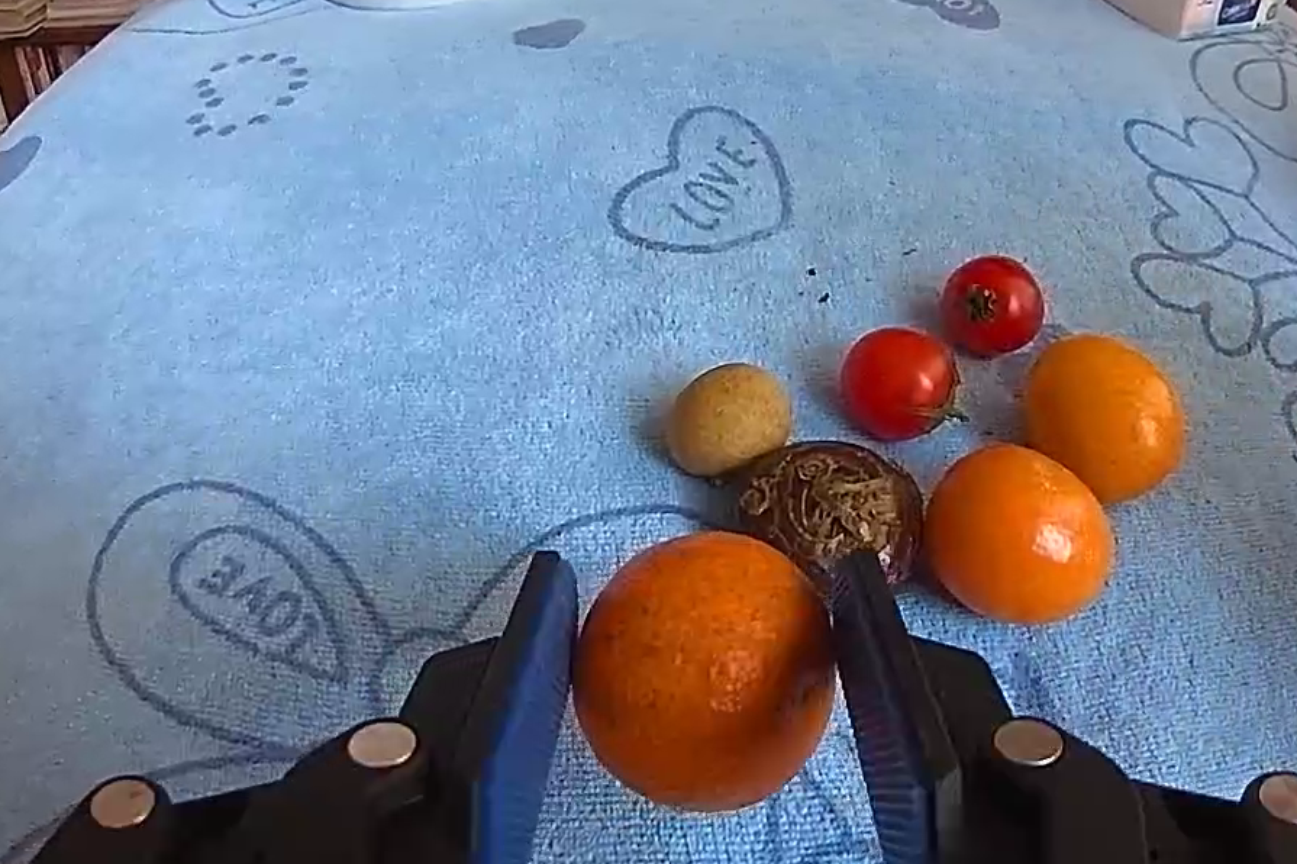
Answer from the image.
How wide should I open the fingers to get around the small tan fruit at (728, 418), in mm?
30 mm

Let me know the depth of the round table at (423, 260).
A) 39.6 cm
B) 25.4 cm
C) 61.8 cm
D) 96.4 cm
B

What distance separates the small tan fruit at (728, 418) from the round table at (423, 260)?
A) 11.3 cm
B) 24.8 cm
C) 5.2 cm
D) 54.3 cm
A

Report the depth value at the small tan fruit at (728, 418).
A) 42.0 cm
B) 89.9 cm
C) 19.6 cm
C

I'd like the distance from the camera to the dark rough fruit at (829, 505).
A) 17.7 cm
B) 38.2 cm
A

